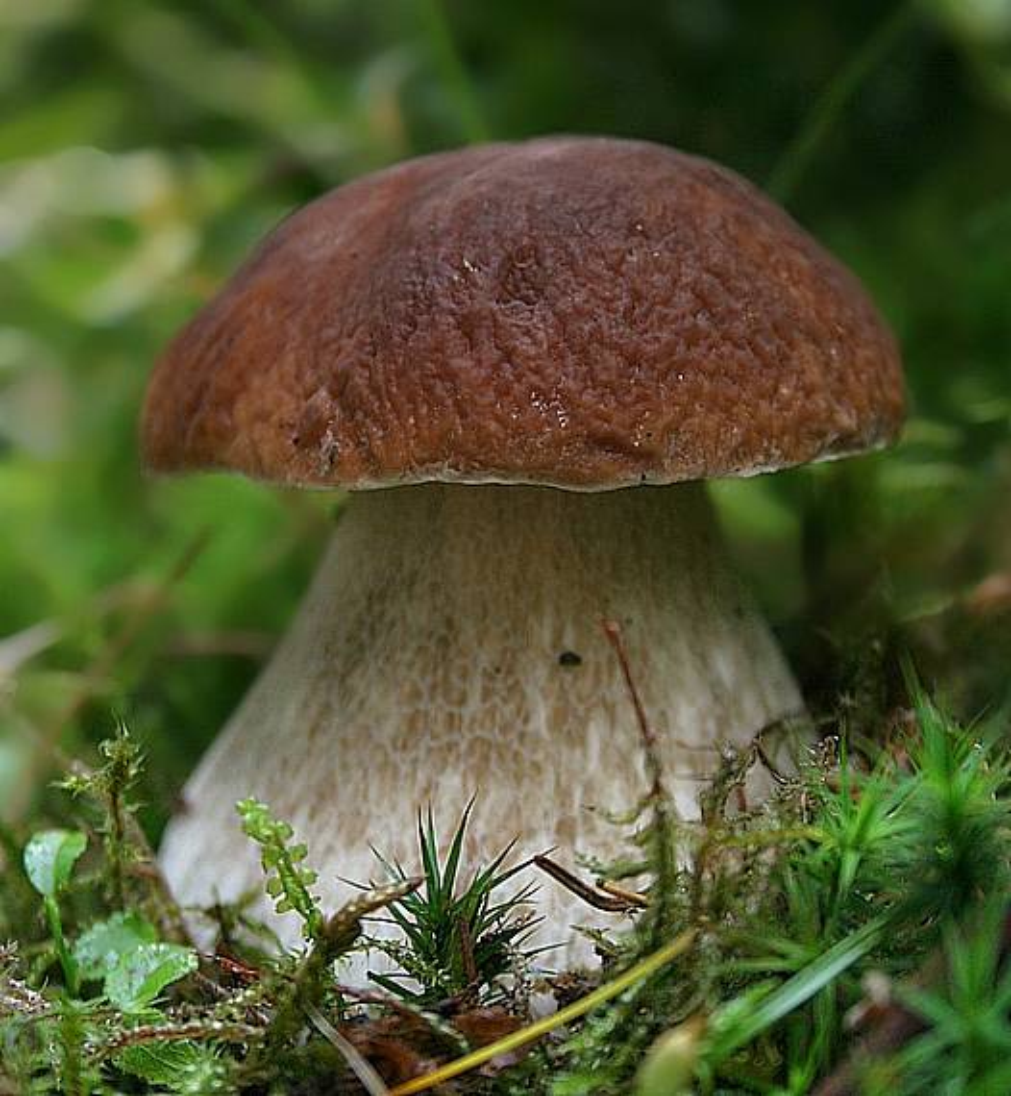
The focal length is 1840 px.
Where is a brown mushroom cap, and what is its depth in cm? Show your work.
Location: (531, 333)
Edge pixels: (168, 350), (877, 316)
Apparent size = sqrt((877 - 168)^2 + (350 - 316)^2) = 710 px
Real size ≈ 9.7 cm
Distance from the camera = focal length * real size / apparent size = 1840 * 9.7 / 710 = 25.1 cm
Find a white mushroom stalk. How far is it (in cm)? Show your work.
Location: (485, 691)
Edge pixels: (168, 835), (739, 587)
Apparent size = sqrt((739 - 168)^2 + (835 - 587)^2) = 623 px
Real size ≈ 9.5 cm
Distance from the camera = focal length * real size / apparent size = 1840 * 9.5 / 623 = 28.1 cm
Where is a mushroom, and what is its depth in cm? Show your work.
Location: (512, 495)
Edge pixels: (293, 933), (673, 154)
Apparent size = sqrt((673 - 293)^2 + (933 - 154)^2) = 867 px
Real size ≈ 12.6 cm
Distance from the camera = focal length * real size / apparent size = 1840 * 12.6 / 867 = 26.7 cm
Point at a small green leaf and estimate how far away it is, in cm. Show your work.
Location: (147, 973)
Edge pixels: (108, 996), (193, 950)
Apparent size = sqrt((193 - 108)^2 + (996 - 950)^2) = 97 px
Real size ≈ 1.3 cm
Distance from the camera = focal length * real size / apparent size = 1840 * 1.3 / 97 = 24.7 cm
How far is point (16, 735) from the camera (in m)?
0.33
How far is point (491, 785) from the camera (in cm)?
26.8
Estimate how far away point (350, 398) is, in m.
0.25
